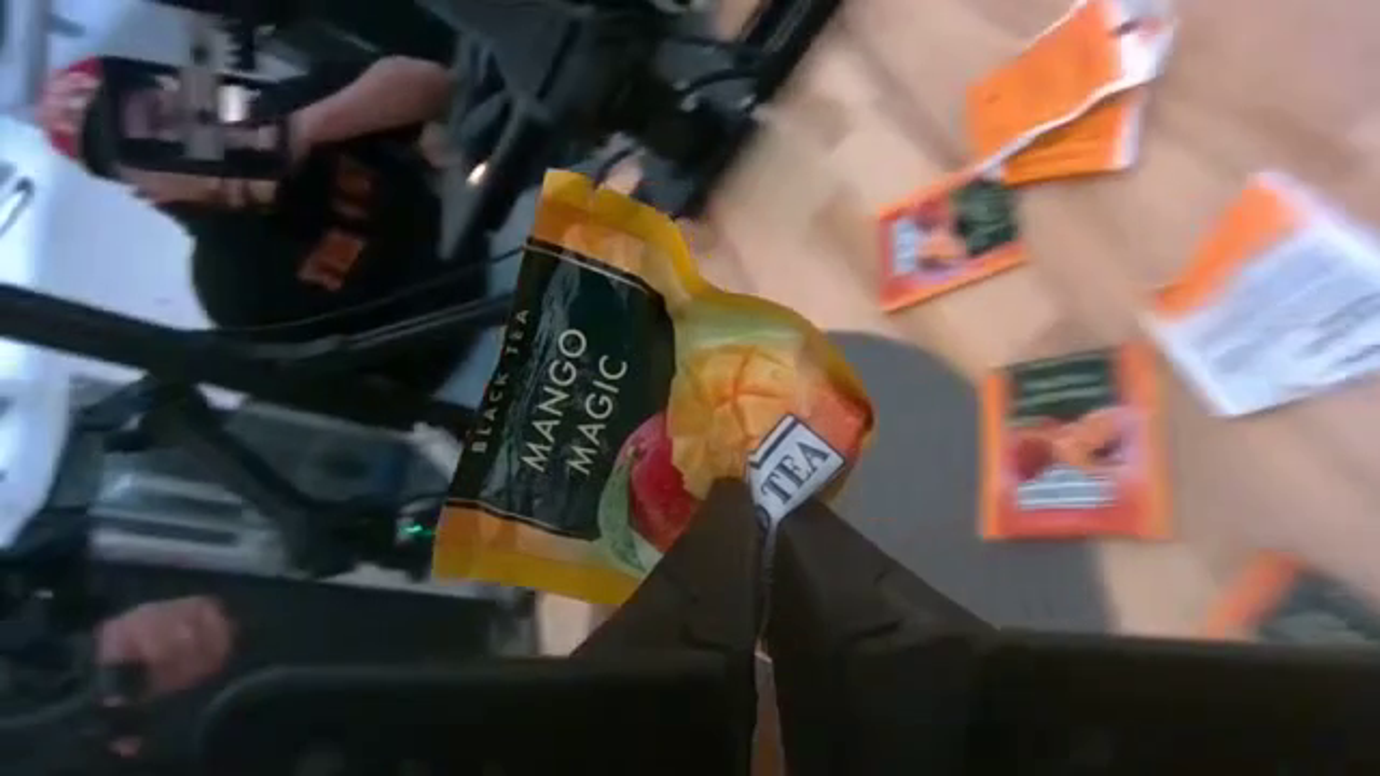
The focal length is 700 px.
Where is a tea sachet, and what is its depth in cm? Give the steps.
Pixel: (645, 421)
Edge pixels: (495, 370), (839, 478)
Size in pixels = √((839 - 495)² + (478 - 370)²) = 361 px
Physical size ≈ 5.7 cm
Distance = focal length · physical size / size in pixels = 700 · 5.7 / 361 = 11.1 cm
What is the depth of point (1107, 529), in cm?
25.4
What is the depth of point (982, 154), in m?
0.342
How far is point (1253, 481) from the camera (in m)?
0.227
